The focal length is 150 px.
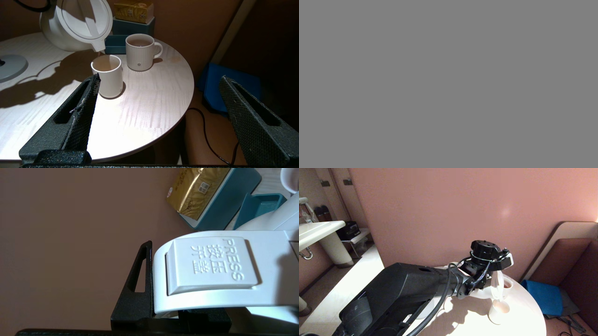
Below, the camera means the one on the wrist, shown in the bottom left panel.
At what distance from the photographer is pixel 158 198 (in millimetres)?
430

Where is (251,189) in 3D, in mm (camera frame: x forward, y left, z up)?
(344, -234, 147)

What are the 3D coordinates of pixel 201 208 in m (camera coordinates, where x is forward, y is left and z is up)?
(0.342, -0.116, 0.104)

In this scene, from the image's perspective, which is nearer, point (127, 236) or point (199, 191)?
point (199, 191)

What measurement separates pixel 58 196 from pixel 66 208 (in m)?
0.03

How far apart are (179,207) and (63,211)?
275mm

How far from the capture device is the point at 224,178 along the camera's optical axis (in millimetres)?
312

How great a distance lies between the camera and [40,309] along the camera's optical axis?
0.42 meters

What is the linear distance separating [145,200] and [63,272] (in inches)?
11.72

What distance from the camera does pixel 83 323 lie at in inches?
18.53

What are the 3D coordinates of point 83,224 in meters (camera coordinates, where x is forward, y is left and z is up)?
(0.387, 0.168, 0.077)

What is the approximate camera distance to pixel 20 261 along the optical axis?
36.6 centimetres

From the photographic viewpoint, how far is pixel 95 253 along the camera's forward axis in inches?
16.48

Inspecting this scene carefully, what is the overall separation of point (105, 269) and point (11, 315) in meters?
0.27

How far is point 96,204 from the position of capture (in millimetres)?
384

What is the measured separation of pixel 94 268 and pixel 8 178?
0.882 feet

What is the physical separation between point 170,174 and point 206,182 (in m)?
0.15

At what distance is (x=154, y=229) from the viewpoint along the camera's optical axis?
0.45 metres

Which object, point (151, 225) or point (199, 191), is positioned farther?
point (151, 225)

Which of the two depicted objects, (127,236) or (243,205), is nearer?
(243,205)

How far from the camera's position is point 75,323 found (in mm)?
462
